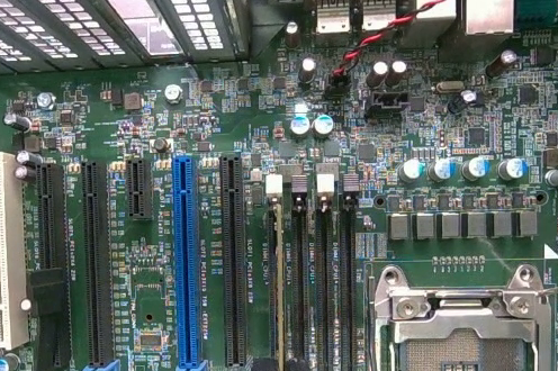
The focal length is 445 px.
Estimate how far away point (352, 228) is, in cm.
19.1
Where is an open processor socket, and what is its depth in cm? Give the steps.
Pixel: (458, 369)
Edge pixels: (379, 362), (551, 362)
Apparent size = 551 - 379 = 172 px
True size: about 7.3 cm
Distance from the camera = focal length * true size / apparent size = 445 * 7.3 / 172 = 18.9 cm
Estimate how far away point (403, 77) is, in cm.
18.9
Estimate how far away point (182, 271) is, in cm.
19.2
